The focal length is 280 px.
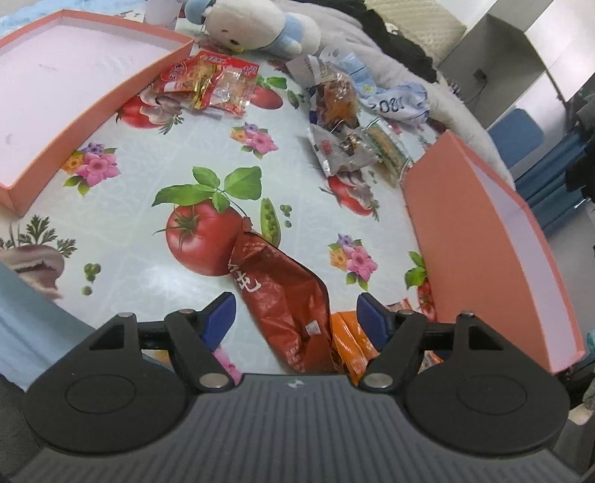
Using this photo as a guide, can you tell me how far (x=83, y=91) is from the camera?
8.34 inches

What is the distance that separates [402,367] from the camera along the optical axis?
6.4cm

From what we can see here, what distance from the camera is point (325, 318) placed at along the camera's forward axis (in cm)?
17.8

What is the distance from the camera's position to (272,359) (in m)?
0.177

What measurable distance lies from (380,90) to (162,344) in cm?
59.7

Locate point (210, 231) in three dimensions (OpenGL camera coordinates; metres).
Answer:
(-0.067, 0.001, -0.210)

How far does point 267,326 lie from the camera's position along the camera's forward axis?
0.181 meters

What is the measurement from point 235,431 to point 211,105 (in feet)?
1.056

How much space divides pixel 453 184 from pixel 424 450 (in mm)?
338

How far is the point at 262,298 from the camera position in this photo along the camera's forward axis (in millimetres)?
187

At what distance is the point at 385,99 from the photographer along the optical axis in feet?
1.620

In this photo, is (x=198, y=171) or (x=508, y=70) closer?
(x=198, y=171)

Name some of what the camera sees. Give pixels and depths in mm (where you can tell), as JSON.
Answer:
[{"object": "dark red snack bag", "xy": [286, 297], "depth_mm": 187}, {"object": "printed tomato", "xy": [201, 242], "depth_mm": 201}, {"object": "shallow pink lid", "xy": [74, 77]}, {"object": "fruit-printed tablecloth", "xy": [156, 155], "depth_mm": 222}]

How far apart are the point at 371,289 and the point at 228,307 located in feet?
0.545

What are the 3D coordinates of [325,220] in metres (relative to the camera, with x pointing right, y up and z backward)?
(0.029, 0.013, -0.280)

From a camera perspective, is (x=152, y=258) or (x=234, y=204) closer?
(x=152, y=258)

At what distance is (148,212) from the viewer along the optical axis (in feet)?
0.625

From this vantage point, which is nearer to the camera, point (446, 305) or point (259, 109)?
point (446, 305)
